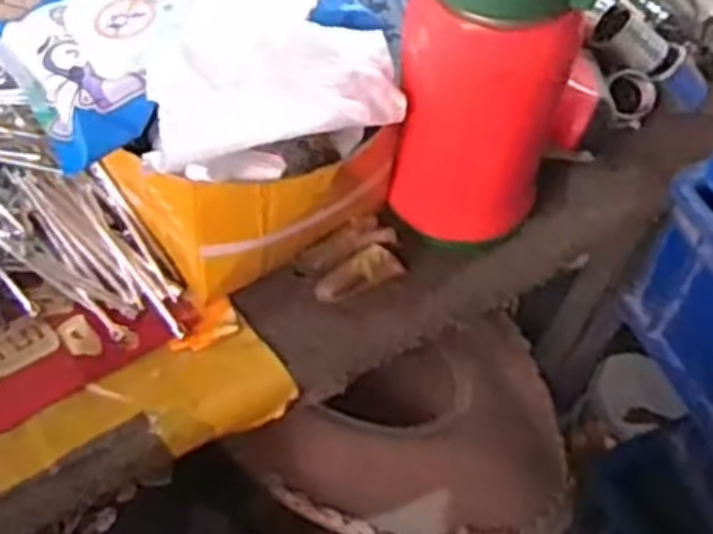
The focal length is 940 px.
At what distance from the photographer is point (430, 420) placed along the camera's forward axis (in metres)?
0.746

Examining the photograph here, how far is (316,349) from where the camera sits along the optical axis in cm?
50.2

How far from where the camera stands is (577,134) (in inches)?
20.25

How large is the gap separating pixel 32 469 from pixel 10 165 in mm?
159

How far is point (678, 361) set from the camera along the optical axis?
2.195 ft

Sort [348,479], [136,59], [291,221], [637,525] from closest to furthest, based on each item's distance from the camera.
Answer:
[136,59] → [291,221] → [348,479] → [637,525]

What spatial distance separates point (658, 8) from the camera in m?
0.597

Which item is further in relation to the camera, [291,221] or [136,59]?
[291,221]

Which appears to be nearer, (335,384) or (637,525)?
(335,384)

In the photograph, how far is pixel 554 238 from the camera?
539mm

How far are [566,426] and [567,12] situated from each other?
0.685m

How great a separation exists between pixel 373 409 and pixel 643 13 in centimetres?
34.3

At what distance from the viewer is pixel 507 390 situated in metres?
0.813

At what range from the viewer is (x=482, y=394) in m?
0.797

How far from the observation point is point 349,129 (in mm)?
455

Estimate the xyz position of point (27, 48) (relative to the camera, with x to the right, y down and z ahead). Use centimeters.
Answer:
(-16.2, -10.7, 43.8)

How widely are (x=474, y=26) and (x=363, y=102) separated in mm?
61

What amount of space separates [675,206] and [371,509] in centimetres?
28.4

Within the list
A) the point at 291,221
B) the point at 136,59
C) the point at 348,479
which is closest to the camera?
the point at 136,59

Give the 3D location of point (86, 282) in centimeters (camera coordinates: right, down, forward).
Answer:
(-14.5, 0.8, 49.7)

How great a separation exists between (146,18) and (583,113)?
0.759 ft

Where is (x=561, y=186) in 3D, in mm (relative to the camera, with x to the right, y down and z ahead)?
(114, -49, 562)
